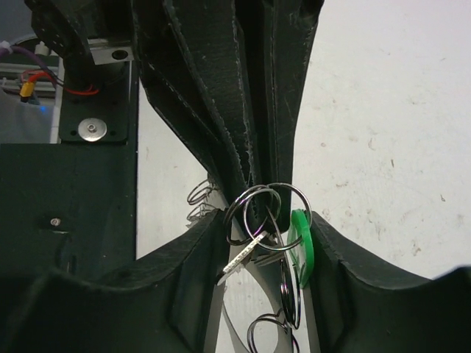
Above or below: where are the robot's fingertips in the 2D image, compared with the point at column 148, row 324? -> The robot's fingertips appear above the point at column 148, row 324 in the 2D image.
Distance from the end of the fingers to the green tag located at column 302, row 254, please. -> 4.4 centimetres away.
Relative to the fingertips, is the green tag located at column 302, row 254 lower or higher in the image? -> In the image, the green tag located at column 302, row 254 appears lower than the fingertips.
